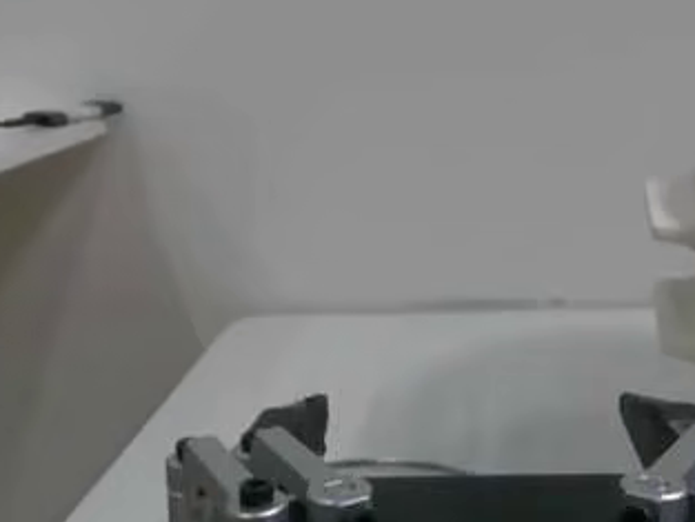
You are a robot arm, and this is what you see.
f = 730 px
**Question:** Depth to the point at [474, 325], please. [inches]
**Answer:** The camera is 26.3 inches from the point at [474, 325].

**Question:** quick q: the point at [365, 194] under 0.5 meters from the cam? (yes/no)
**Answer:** No.

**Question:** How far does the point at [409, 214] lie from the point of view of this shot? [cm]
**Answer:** I'd estimate 68.6 centimeters.

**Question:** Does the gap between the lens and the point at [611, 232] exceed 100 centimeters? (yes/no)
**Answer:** No.

